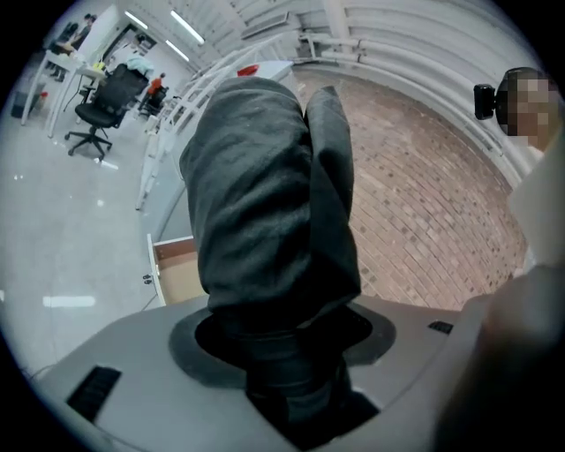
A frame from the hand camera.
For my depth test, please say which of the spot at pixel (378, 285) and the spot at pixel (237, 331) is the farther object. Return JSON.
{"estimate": "spot at pixel (378, 285)"}
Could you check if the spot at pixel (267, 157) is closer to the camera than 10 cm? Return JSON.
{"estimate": true}
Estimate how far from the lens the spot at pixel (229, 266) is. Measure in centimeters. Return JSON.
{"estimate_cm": 6.8}
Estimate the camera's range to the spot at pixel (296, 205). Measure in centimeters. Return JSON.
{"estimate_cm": 6.9}
